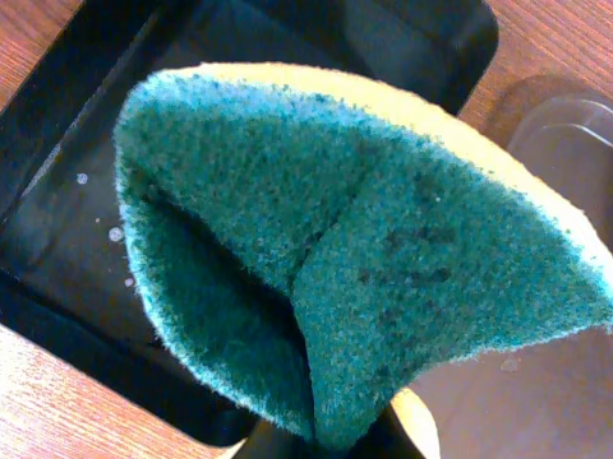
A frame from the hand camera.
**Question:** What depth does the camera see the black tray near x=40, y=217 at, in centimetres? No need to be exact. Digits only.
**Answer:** 24

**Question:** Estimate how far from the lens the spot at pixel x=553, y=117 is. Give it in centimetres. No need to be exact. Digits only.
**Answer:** 25

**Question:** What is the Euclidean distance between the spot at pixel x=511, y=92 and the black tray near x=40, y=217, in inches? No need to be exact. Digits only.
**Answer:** 12

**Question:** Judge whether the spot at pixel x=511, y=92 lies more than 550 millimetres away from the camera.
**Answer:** No.

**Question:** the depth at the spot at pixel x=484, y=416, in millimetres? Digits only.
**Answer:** 246

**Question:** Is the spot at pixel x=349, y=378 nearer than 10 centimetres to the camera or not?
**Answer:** Yes.

